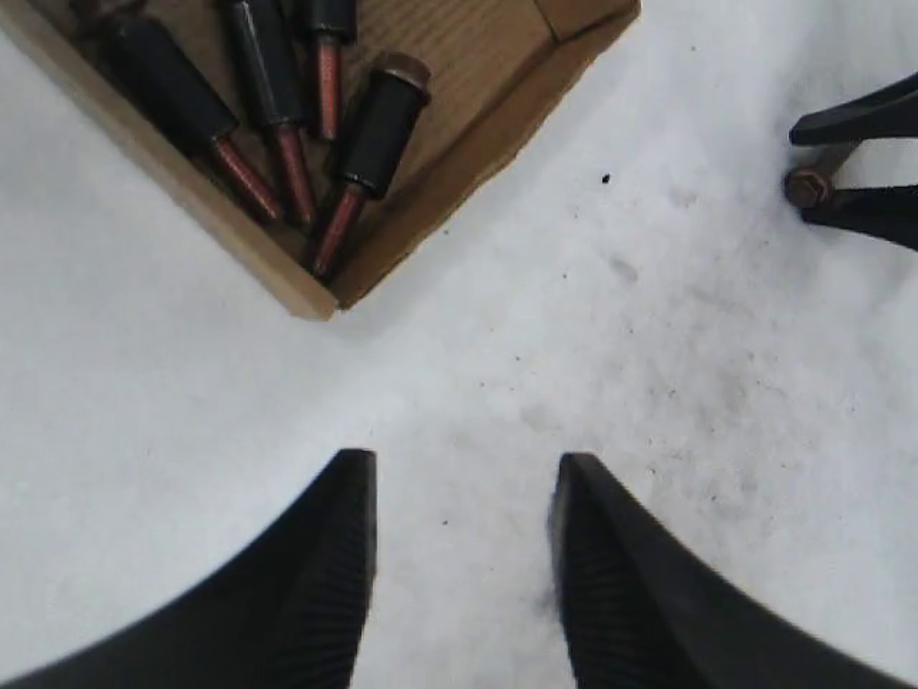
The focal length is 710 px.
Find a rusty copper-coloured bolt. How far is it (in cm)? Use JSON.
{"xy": [375, 144], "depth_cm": 21.8}
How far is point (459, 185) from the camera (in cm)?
21.7
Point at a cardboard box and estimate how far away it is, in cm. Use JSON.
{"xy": [505, 58], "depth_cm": 25.4}
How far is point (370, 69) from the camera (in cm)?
22.4
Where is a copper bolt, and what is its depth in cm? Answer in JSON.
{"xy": [234, 168], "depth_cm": 20.1}
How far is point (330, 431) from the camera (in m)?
0.231
